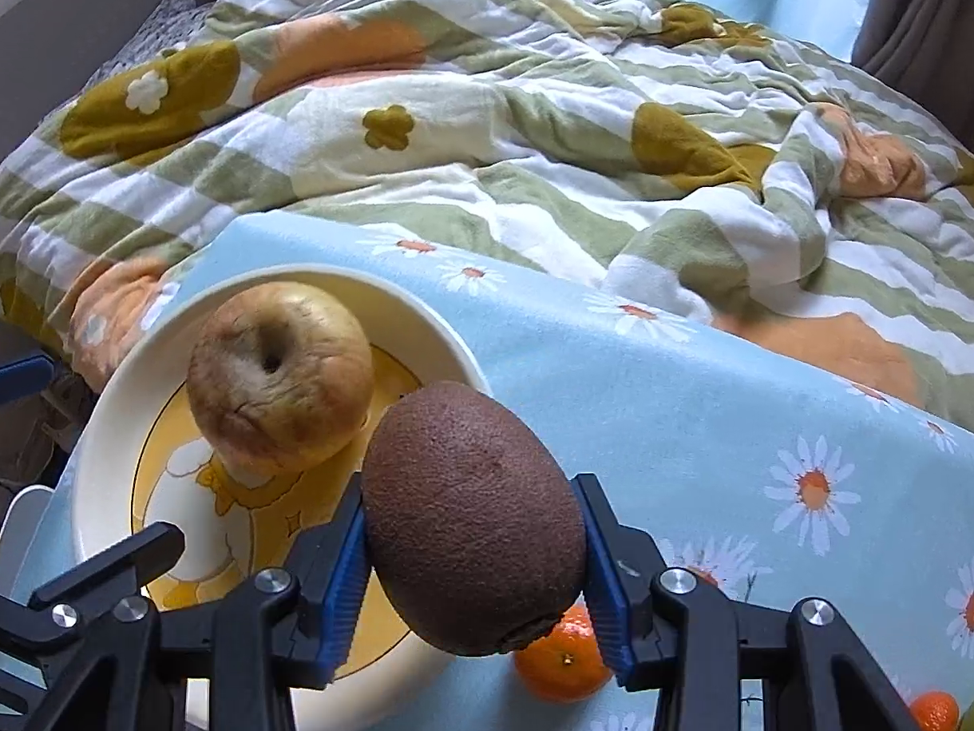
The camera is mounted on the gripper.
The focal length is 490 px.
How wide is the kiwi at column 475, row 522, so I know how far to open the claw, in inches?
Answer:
1.8in
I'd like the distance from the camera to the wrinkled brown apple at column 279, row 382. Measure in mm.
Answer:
155mm
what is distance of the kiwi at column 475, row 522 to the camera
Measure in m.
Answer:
0.090m
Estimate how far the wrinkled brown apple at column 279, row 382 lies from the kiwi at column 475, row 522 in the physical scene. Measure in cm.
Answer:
9.4cm
